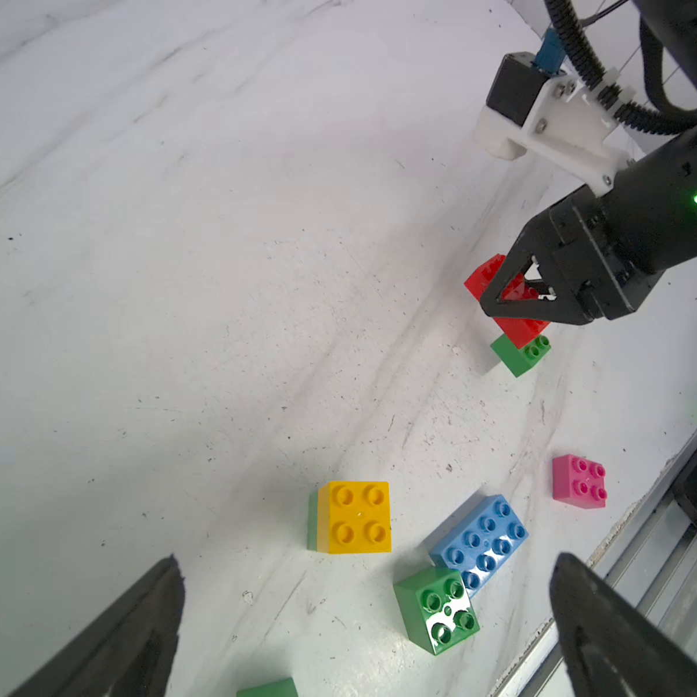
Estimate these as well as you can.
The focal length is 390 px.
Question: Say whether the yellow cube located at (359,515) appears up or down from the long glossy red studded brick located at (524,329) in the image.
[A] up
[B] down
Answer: B

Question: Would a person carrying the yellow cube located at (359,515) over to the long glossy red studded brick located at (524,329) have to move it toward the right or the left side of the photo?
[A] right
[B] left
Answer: A

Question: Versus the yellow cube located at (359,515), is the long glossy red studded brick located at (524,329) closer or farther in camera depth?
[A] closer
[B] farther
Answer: B

